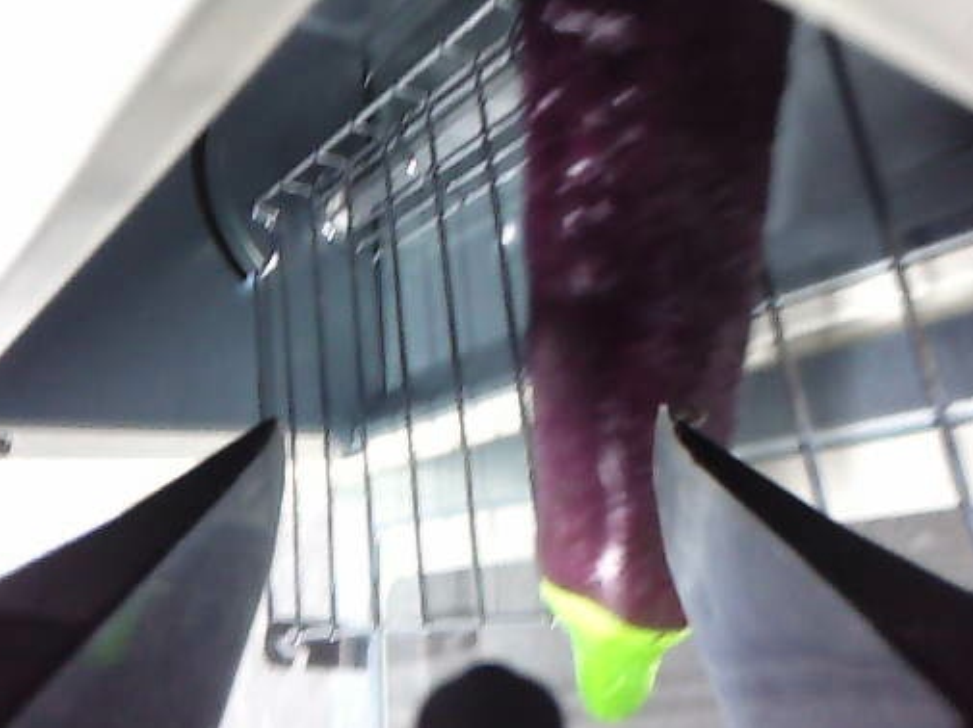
The eggplant at 652,54, relative to the gripper: left side or right side? That's right.
Measure how far the eggplant at 652,54 sits above or below the gripper's centerline in the wrist view. 5.6 cm up.
How far should I advance the hand so its fingertips are level with the eggplant at 652,54? Estimated 1.7 cm.
